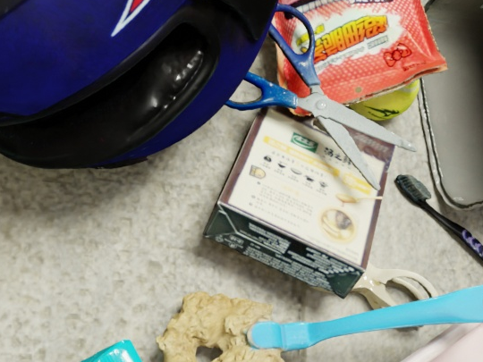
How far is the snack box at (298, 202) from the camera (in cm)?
61.1
